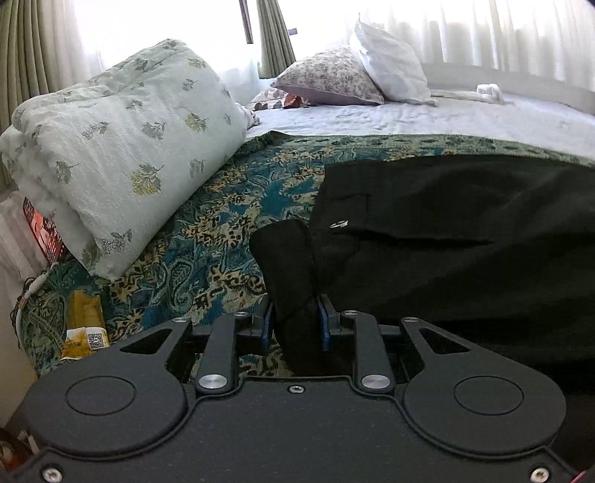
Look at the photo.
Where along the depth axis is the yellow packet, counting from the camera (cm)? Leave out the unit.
17.7
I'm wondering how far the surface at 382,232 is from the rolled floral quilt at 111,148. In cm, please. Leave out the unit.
32.7
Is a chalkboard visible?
No.
